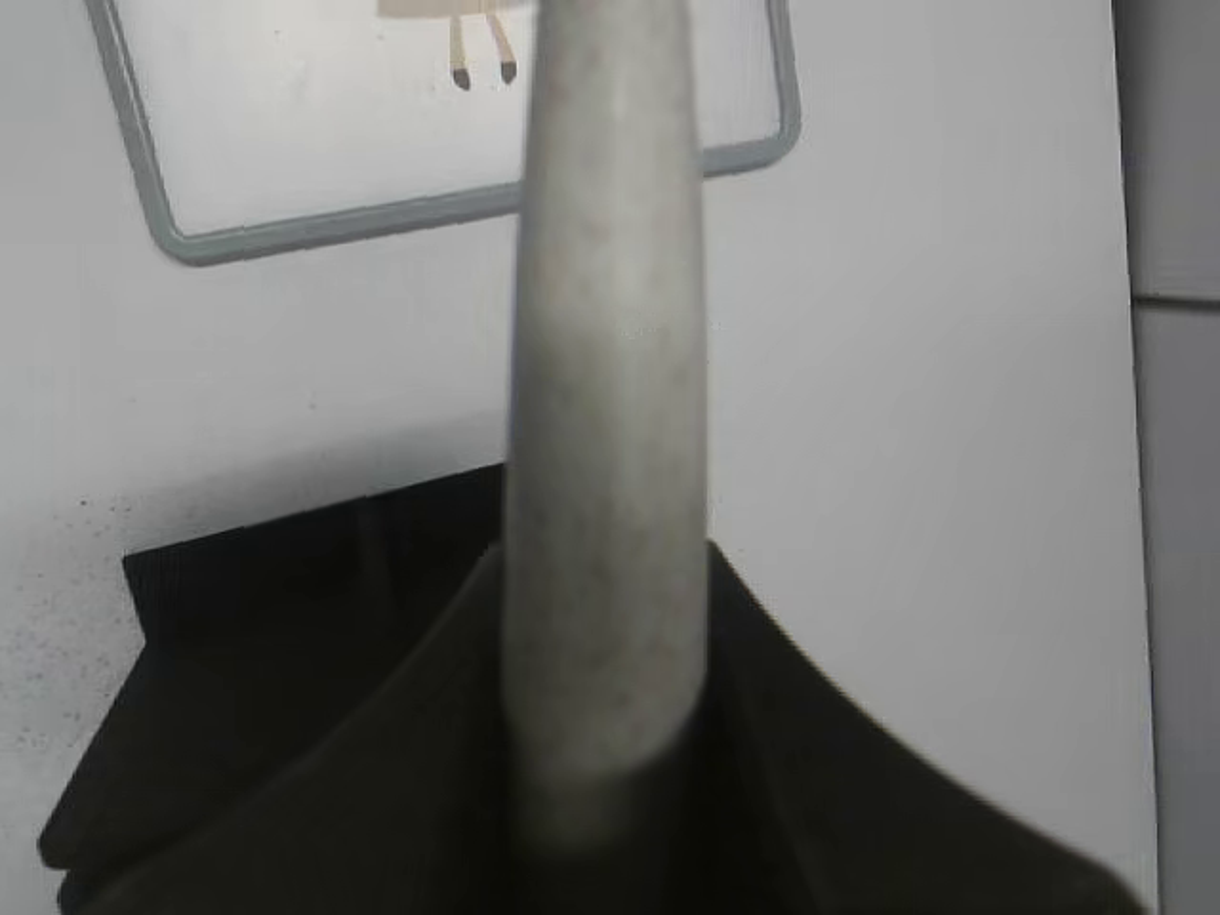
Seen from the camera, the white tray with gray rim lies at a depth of 296 millimetres.
